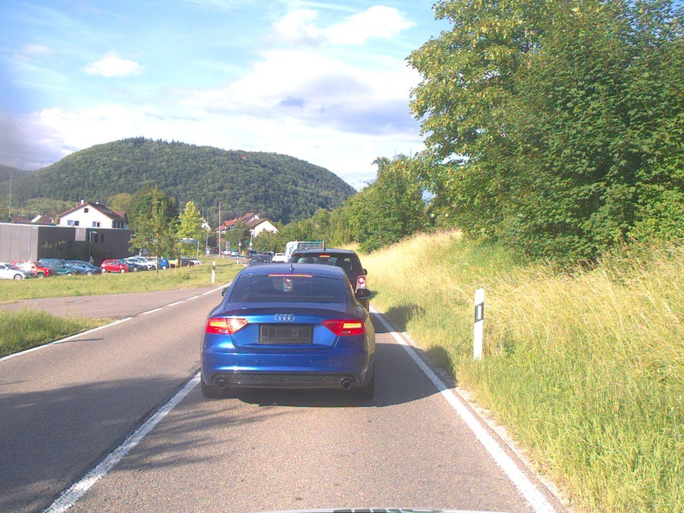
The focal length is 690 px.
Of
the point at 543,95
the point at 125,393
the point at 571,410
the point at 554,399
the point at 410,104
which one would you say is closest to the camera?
the point at 571,410

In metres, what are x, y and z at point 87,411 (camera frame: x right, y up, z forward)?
(-2.44, -1.41, 6.68)

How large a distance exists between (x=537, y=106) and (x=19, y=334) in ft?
44.3

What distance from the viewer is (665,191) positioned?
16.0 metres

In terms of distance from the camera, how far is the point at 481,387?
791cm

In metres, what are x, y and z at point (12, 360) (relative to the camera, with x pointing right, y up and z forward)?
(-4.50, -1.35, 9.50)

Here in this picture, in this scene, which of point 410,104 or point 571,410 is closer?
point 571,410

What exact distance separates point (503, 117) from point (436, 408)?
16871mm

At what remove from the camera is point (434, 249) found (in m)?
40.1

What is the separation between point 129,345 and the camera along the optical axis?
1137cm

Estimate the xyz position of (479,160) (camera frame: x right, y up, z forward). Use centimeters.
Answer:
(475, 315, 2369)

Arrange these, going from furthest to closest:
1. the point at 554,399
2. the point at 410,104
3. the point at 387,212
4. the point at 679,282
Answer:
the point at 387,212, the point at 410,104, the point at 679,282, the point at 554,399

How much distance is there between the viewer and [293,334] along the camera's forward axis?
664cm

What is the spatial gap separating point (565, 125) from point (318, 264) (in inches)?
458

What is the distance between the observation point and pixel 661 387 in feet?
21.9

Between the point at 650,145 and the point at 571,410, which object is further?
the point at 650,145

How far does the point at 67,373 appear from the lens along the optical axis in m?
8.67

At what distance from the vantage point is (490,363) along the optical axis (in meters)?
8.98

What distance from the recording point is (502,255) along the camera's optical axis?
73.0 ft

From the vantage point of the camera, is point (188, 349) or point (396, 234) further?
point (396, 234)

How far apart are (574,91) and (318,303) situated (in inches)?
488

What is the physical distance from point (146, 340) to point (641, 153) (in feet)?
42.6

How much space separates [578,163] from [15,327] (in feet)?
42.0
